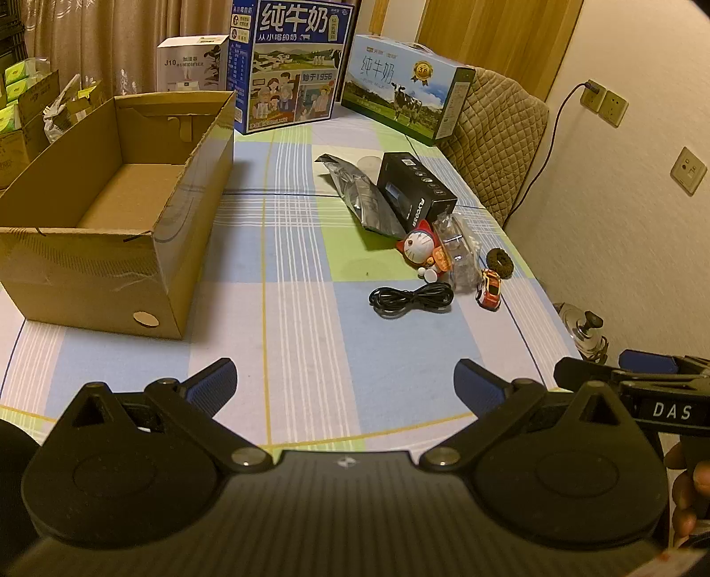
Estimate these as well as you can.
Q1. How far into the scene is the silver foil pouch at pixel <364, 195>, counting from the camera? Give it in inches. Return JSON.
A1. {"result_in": 16.3}

Q2. What's the depth of the cat figurine at pixel <419, 251> in this frame? Give it in inches. Return JSON.
A2. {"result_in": 15.3}

Q3. Which one is closer up, the white humidifier box at pixel <190, 64> or the black product box at pixel <415, 190>? Return JSON.
A3. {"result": "black product box"}

Q4. What's the camera depth reading for the empty open cardboard box at pixel <111, 213>? Give it in inches. Return JSON.
A4. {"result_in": 14.6}

Q5. Camera-to-toy car at pixel <489, 289> range? Give it in inches. Return JSON.
A5. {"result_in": 15.2}

Q6. how far away is the spot at <112, 383> from the camera in this shot
Give it in inches. Return JSON.
A6. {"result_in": 9.1}

Q7. How far back is the spot at <140, 90> relative to the spot at <449, 239>, as seen by the camera? Give it in inches. Return JSON.
A7. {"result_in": 35.3}

Q8. How far away from the viewer does the spot at <87, 175> sit? Give it in inches. Return JSON.
A8. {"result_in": 13.7}

